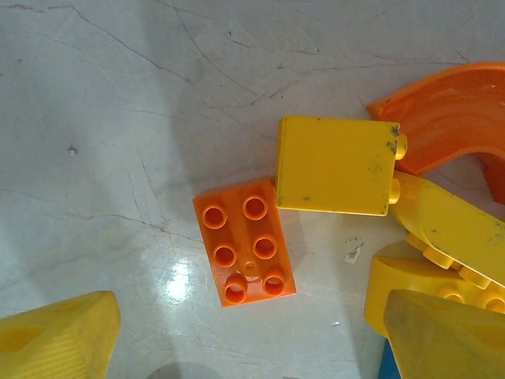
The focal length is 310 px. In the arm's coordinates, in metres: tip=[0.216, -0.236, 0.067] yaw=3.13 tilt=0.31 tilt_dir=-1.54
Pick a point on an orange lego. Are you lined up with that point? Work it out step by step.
Orange lego: pixel (237, 215)
Where the gripper would land: (250, 266)
Error right in the image ~ -0.004 m
Error up in the image ~ 0.021 m
Image right, in the arm's axes = (cos(yaw), sin(yaw)) = (cos(3.13), sin(3.13)) = (-1.000, 0.012)
Image up, in the arm's axes = (-sin(yaw), cos(yaw)) = (-0.012, -1.000)
Move = error right * image right + error up * image up = -0.004 * (-1.000, 0.012) + 0.021 * (-0.012, -1.000) = (0.004, -0.021) m
Goal = tip + move = (0.216, -0.236) + (0.004, -0.021) = (0.220, -0.257) m
Length of the move = sqrt(0.004**2 + (-0.021)**2) = 0.021 m
Lined up (within 0.02 m)? 0.021 >= 0.02, so no
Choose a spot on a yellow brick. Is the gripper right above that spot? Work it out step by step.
Yellow brick: pixel (335, 163)
Where the gripper would land: (250, 266)
Error right in the image ~ 0.029 m
Error up in the image ~ 0.042 m
Image right, in the arm's axes = (cos(yaw), sin(yaw)) = (cos(3.13), sin(3.13)) = (-1.000, 0.012)
Image up, in the arm's axes = (-sin(yaw), cos(yaw)) = (-0.012, -1.000)
Move = error right * image right + error up * image up = 0.029 * (-1.000, 0.012) + 0.042 * (-0.012, -1.000) = (-0.030, -0.042) m
Goal = tip + move = (0.216, -0.236) + (-0.030, -0.042) = (0.186, -0.278) m
Length of the move = sqrt((-0.030)**2 + (-0.042)**2) = 0.052 m
Lined up (within 0.02 m)? 0.052 >= 0.02, so no
